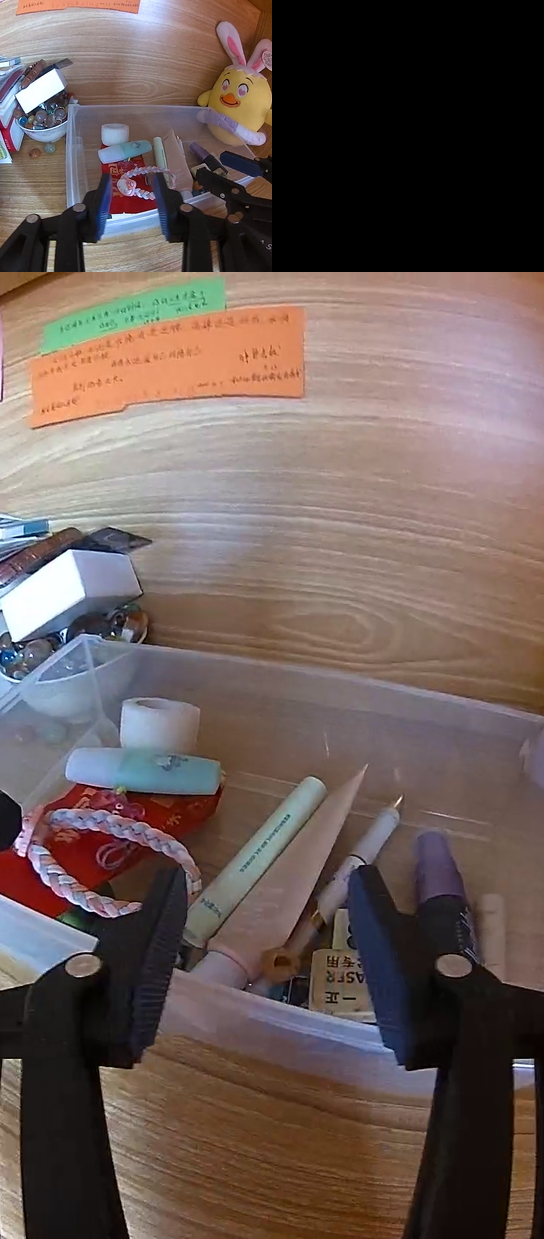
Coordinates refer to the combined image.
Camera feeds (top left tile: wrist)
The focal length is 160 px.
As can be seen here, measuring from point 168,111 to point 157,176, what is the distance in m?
0.166

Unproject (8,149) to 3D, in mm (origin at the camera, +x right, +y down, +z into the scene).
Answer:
(-199, 21, 190)

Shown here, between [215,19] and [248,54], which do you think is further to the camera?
[248,54]

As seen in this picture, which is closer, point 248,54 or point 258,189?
point 258,189

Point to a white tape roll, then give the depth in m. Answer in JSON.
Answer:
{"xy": [114, 131], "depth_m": 0.208}

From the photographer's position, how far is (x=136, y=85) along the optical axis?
0.312 metres

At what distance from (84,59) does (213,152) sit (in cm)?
29.3

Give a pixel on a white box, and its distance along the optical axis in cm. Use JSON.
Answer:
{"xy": [41, 90], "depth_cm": 18.8}

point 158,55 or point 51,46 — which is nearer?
point 51,46

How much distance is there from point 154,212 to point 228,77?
30.5 cm

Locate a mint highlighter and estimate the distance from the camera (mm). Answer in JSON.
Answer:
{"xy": [125, 150], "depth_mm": 197}

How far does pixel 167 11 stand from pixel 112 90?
19.1 centimetres

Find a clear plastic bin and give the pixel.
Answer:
(76, 151)

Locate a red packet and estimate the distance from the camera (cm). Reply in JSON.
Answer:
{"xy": [128, 169], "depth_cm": 18.1}

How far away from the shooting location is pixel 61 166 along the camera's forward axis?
8.60 inches

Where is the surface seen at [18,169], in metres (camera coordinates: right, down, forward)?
(-0.181, 0.051, 0.193)

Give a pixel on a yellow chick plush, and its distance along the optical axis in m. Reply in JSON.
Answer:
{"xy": [239, 105], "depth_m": 0.257}

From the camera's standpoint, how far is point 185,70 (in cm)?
31.8

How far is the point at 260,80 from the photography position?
23.7cm

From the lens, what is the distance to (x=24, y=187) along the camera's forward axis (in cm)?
17.5

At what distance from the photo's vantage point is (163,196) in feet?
0.297

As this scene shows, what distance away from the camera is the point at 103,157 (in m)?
0.183

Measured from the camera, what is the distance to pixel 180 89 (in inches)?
13.78
